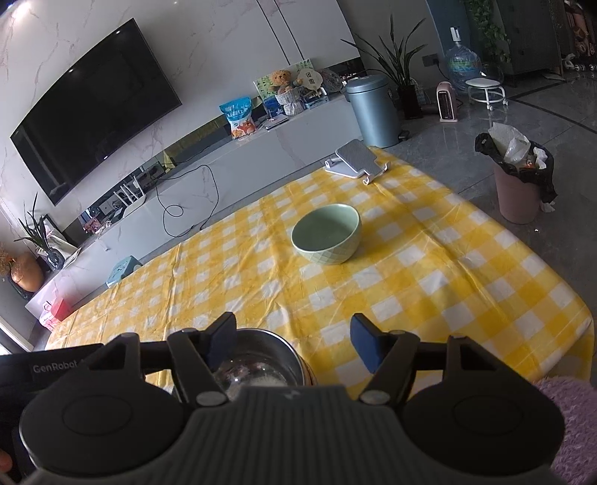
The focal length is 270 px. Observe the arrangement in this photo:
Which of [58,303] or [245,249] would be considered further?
[58,303]

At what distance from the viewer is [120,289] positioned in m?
0.611

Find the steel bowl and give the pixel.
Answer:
(257, 369)

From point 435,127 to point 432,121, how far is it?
104mm

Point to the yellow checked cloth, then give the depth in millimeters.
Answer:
[330,292], 349 millimeters

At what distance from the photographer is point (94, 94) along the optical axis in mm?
1141

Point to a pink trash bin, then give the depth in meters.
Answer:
(518, 190), 0.622 meters

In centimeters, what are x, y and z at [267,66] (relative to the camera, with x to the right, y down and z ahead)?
(-15.9, -112.0, 142.8)

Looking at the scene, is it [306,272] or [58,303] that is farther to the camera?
[58,303]

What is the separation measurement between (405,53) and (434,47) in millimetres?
456

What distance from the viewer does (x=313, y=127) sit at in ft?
4.886

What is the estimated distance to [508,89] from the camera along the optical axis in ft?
4.602

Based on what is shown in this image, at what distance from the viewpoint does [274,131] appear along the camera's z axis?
57.31 inches

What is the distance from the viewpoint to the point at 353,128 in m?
1.536

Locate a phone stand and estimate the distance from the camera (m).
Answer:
(354, 158), 0.500 m

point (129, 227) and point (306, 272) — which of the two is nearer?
point (306, 272)

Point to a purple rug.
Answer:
[575, 429]

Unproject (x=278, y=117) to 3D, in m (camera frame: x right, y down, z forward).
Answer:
(-0.094, -0.803, 1.550)

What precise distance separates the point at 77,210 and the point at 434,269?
2.209 meters

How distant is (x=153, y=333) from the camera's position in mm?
431

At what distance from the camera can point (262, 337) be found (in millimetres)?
225

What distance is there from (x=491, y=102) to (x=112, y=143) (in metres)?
2.415
